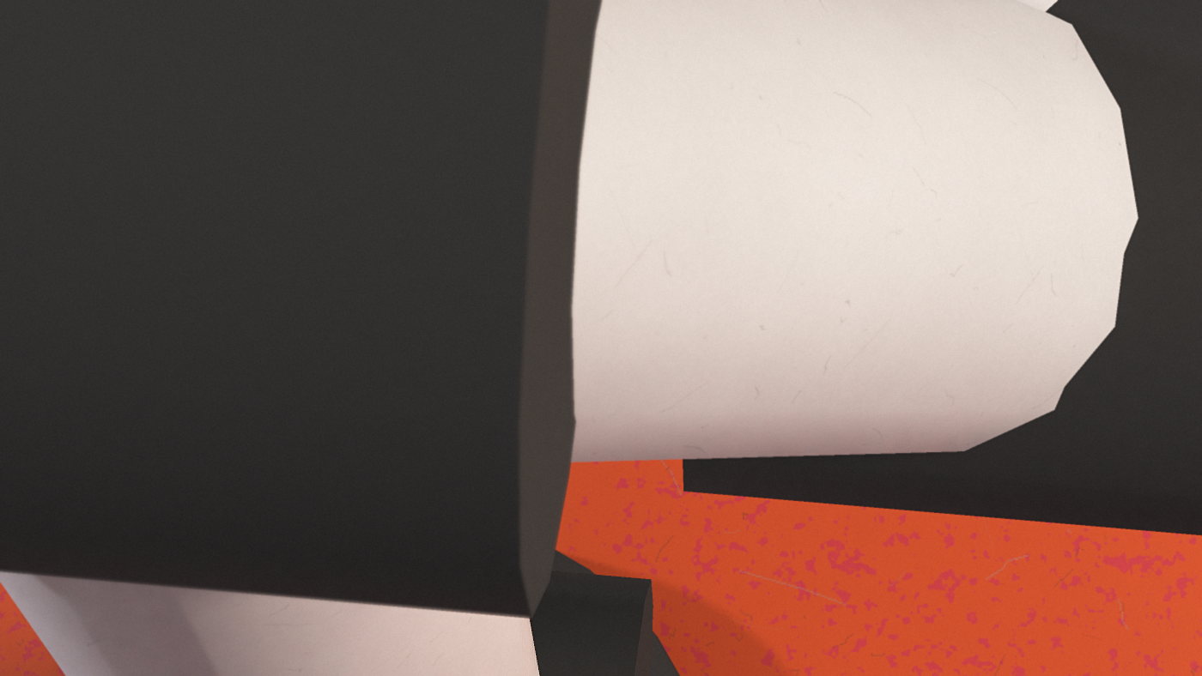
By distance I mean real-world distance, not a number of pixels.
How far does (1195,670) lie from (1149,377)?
1.017ft

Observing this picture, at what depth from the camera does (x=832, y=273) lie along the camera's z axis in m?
0.374

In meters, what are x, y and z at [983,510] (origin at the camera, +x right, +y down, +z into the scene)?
(0.056, 0.025, 0.465)

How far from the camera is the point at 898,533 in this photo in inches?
28.99

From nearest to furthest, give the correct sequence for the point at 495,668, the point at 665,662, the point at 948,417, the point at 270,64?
the point at 270,64
the point at 948,417
the point at 495,668
the point at 665,662

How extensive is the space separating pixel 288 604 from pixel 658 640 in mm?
350

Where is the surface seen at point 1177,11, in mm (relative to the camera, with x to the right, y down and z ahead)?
(80, -45, 439)

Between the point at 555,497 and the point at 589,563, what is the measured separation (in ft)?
1.329

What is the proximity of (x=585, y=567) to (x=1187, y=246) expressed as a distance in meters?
0.299

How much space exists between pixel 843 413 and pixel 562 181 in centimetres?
9.7

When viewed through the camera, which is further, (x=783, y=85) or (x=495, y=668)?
(x=495, y=668)

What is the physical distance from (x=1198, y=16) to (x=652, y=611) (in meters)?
0.208

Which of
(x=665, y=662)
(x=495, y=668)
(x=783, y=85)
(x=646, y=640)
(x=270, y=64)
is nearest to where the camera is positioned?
(x=270, y=64)

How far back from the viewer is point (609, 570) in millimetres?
739

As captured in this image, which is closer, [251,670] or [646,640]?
[251,670]

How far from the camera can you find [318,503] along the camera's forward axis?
29.5 cm

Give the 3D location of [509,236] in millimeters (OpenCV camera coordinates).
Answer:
(-8, -9, 278)

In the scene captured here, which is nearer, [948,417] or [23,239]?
[23,239]

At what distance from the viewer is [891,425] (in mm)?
414

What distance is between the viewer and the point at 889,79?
0.384 m

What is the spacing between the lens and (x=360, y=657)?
1.306ft

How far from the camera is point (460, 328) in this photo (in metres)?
0.282

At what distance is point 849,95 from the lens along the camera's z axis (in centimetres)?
37.6
